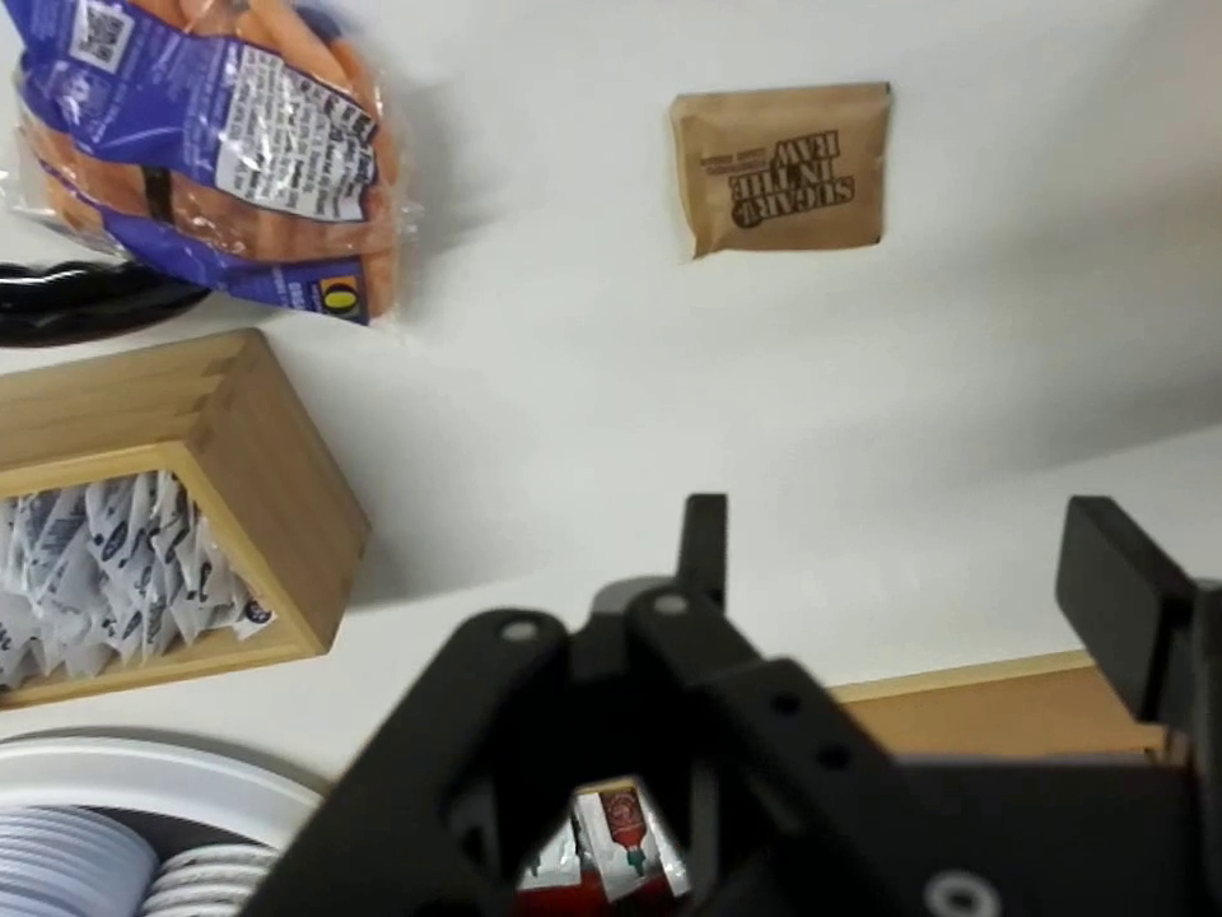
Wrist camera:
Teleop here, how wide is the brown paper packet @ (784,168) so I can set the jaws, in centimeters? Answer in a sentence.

The real-world width of the brown paper packet @ (784,168) is close to 6 centimeters.

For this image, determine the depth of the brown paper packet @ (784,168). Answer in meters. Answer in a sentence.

The estimated depth of the brown paper packet @ (784,168) from the camera is 0.29 meters.

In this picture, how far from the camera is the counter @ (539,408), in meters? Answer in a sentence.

The counter @ (539,408) sits 0.34 meters from the camera.

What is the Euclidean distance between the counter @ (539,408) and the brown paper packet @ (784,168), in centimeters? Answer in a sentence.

The real-world distance between the counter @ (539,408) and the brown paper packet @ (784,168) is approximately 12 centimeters.

